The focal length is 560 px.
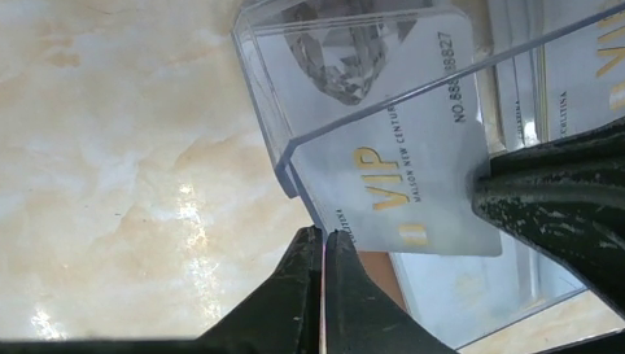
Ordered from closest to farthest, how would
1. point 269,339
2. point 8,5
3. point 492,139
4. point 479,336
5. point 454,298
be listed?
point 269,339 < point 8,5 < point 492,139 < point 454,298 < point 479,336

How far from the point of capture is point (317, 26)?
0.134 metres

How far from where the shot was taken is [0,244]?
172mm

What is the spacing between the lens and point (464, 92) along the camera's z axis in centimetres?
13.3

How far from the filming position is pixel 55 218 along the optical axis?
6.76 inches

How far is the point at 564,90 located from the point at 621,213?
7.9 cm

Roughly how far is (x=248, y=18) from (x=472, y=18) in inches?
2.54

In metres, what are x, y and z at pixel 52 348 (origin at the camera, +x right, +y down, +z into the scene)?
(-0.016, 0.010, 0.034)

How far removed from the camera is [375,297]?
0.096 metres

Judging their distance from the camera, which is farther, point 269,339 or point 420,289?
point 420,289

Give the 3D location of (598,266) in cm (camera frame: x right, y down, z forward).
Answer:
(6.8, 2.1, 13.1)

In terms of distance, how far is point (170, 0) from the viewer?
0.139 m

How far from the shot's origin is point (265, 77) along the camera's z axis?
0.468ft

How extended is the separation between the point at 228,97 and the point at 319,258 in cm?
6.4

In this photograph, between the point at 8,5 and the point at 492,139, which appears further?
the point at 492,139

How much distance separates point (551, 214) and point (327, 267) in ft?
0.177

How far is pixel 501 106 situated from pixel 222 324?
0.424 feet

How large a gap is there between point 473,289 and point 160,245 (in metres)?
0.133

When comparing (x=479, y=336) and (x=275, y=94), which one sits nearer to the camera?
(x=275, y=94)

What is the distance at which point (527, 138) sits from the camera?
0.622ft

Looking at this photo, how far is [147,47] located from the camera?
0.145 m

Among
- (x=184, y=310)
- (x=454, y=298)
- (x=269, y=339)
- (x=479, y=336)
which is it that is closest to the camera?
(x=269, y=339)

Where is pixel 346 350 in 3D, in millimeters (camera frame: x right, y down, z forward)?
(4, 22, 72)
